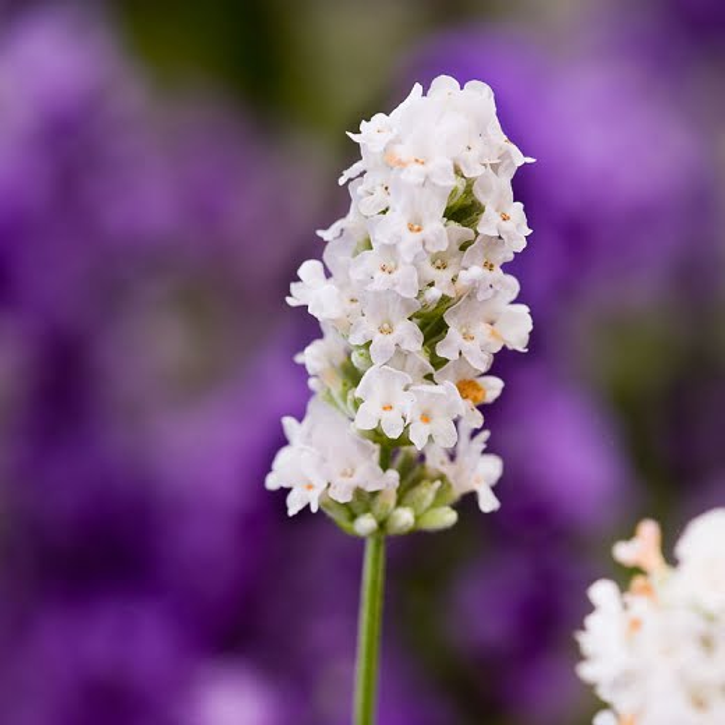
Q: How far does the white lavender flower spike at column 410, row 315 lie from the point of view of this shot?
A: About 21.9 centimeters from the camera.
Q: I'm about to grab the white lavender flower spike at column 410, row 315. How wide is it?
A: 2.1 centimeters, roughly.
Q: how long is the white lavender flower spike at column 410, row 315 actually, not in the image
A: Approximately 4.1 centimeters.
